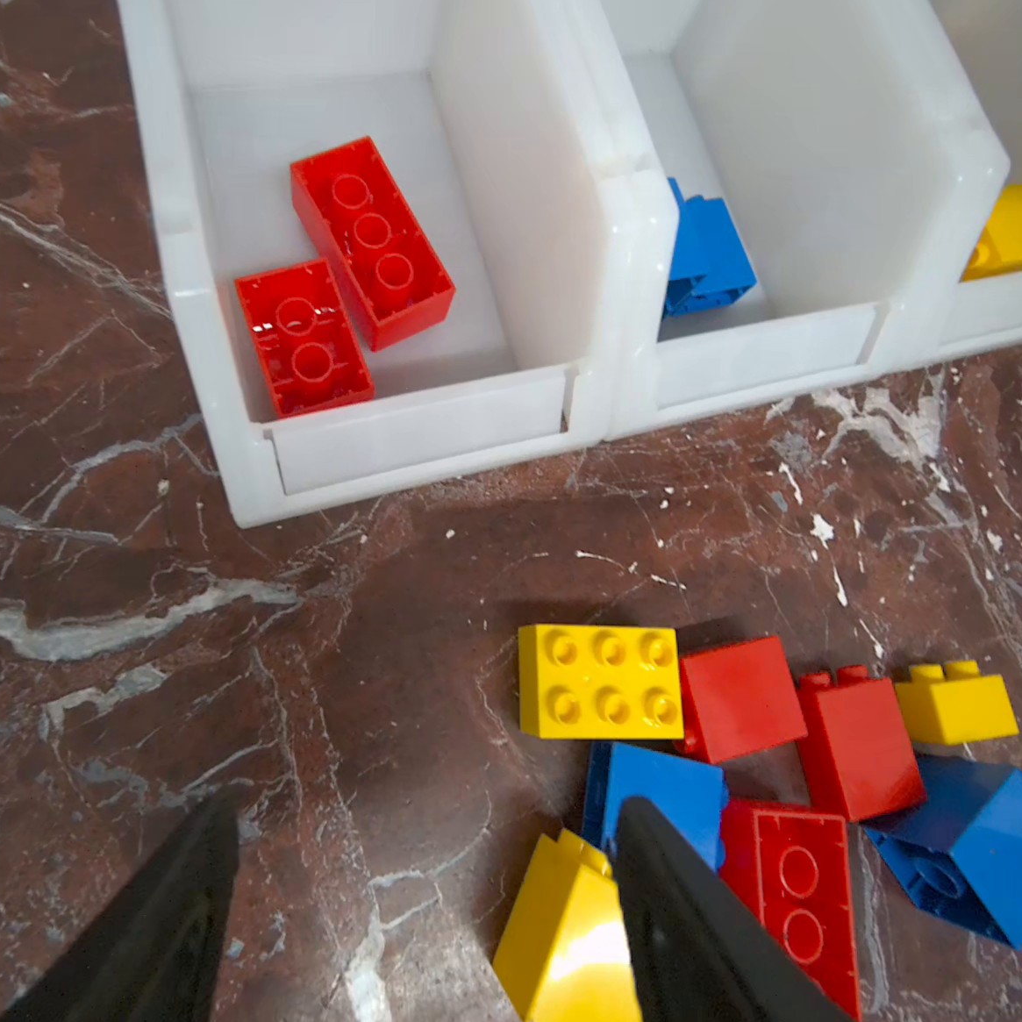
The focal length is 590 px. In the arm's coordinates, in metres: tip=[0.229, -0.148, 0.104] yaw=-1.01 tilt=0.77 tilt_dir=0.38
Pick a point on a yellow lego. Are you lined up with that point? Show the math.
Yellow lego: pixel (599, 675)
Going straight down, the gripper lands at: (364, 759)
Offset right in the picture ≈ 0.071 m
Offset up in the picture ≈ 0.024 m
Picture right, in the arm's axes = (cos(yaw), sin(yaw)) = (cos(-1.01), sin(-1.01)) = (0.532, -0.847)
Picture up, in the arm's axes = (-sin(yaw), cos(yaw)) = (0.847, 0.532)
Move = offset right × picture right + offset up × picture up = 0.071 × (0.532, -0.847) + 0.024 × (0.847, 0.532) = (0.058, -0.047) m
New position = tip + move = (0.229, -0.148) + (0.058, -0.047) = (0.287, -0.195) m
Distance to move = √(0.058² + (-0.047)²) = 0.075 m
Lined up (within 0.02 m)? 0.075 ≥ 0.02, so no
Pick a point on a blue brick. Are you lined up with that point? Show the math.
Blue brick: pixel (980, 854)
Going straight down, the gripper lands at: (364, 759)
Offset right in the picture ≈ 0.187 m
Offset up in the picture ≈ -0.026 m
Picture right, in the arm's axes = (cos(yaw), sin(yaw)) = (cos(-1.01), sin(-1.01)) = (0.532, -0.847)
Picture up, in the arm's axes = (-sin(yaw), cos(yaw)) = (0.847, 0.532)
Move = offset right × picture right + offset up × picture up = 0.187 × (0.532, -0.847) + (-0.026) × (0.847, 0.532) = (0.077, -0.172) m
New position = tip + move = (0.229, -0.148) + (0.077, -0.172) = (0.306, -0.320) m
Distance to move = √(0.077² + (-0.172)²) = 0.188 m
Lined up (within 0.02 m)? 0.188 ≥ 0.02, so no
